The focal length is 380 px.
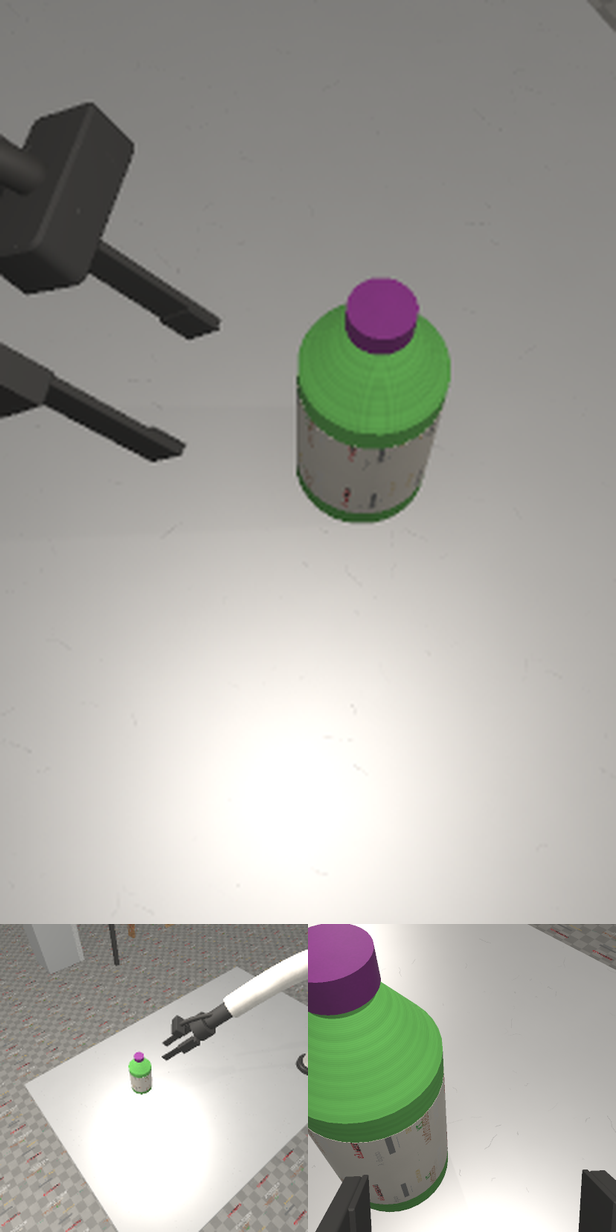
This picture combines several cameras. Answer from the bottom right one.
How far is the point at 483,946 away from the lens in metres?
0.38

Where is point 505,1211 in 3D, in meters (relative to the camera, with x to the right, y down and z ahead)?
(0.026, 0.080, 0.224)

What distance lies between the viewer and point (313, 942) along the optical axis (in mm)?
119

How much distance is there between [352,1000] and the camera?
0.12m

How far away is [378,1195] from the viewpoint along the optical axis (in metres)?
0.20

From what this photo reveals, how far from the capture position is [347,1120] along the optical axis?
0.13 meters

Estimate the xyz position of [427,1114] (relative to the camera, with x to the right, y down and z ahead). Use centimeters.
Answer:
(-1.5, 1.5, 15.8)

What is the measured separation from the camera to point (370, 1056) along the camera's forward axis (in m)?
0.13

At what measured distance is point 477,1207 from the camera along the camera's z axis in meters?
0.23

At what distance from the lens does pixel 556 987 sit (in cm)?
34.1

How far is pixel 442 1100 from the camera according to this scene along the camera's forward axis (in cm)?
17.3

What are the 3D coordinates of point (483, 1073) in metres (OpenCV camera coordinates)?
(0.016, -0.004, 0.285)
